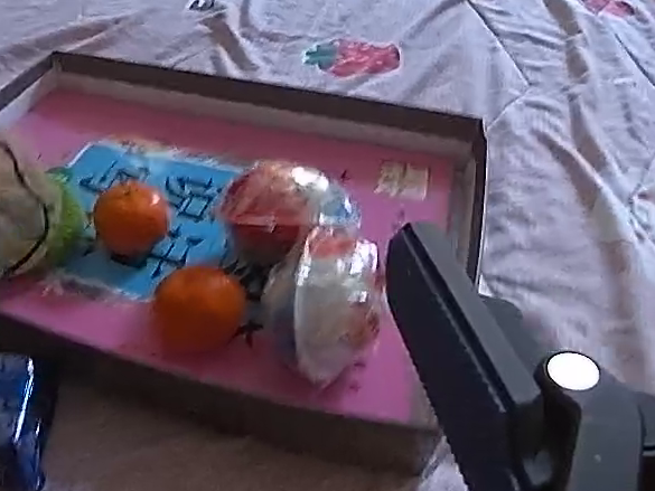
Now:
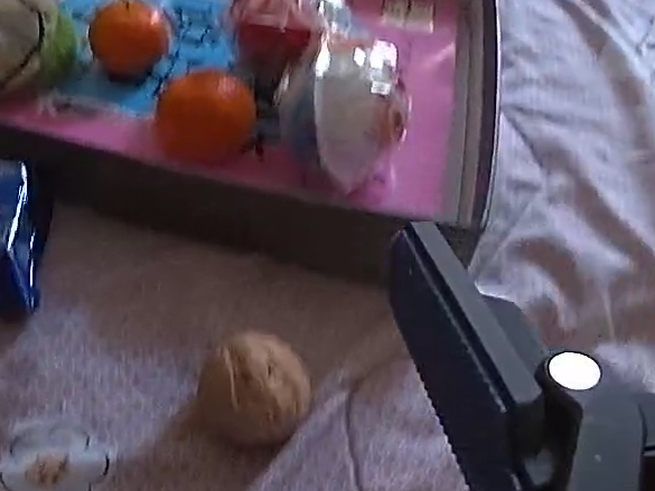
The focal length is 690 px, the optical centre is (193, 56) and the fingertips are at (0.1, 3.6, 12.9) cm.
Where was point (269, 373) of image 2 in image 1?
out of view
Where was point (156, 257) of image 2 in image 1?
[151, 443]
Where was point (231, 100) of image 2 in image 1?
[221, 297]
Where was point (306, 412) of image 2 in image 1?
out of view
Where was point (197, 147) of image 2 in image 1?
[189, 343]
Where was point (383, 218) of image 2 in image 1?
[354, 417]
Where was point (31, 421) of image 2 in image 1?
out of view
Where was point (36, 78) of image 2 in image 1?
[43, 262]
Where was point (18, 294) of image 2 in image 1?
[24, 481]
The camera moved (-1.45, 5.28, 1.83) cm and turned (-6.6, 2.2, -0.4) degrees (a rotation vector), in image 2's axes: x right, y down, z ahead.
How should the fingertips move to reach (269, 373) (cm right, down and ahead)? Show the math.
Match in image 1: out of view, so can't triangulate
Depth ≈ 18.0 cm
Right of the camera ≈ 2.2 cm
Down from the camera ≈ 9.0 cm
Offset = (right, down, depth) - fingertips = (2.2, 9.0, 18.0) - (0.1, 3.6, 12.9) = (2.1, 5.4, 5.1) cm
Would closing now pinch that exact spot? no
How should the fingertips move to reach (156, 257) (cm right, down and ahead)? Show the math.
Match in image 1: (151, 443)
Lens distortion: too large to triangulate
Depth ≈ 24.4 cm
Right of the camera ≈ -1.4 cm
Down from the camera ≈ 7.4 cm
Offset = (right, down, depth) - fingertips = (-1.4, 7.4, 24.4) - (0.1, 3.6, 12.9) = (-1.5, 3.8, 11.5) cm
Would closing now pinch that exact spot? no
